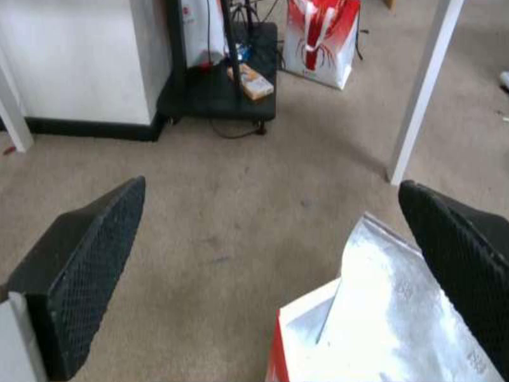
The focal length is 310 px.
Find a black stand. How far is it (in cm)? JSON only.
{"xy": [204, 93], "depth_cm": 114.1}
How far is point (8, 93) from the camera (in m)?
0.963
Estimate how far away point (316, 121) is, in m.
1.181
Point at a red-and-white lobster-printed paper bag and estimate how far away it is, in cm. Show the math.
Pixel: (325, 4)
Endpoints: (287, 24), (355, 34)
Apparent span = sqrt((355 - 287)**2 + (34 - 24)**2) = 69 px
Actual span ~ 28.0 cm
Depth = focal length * actual span / apparent span = 310 * 28.0 / 69 = 125.8 cm
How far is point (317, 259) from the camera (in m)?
0.790
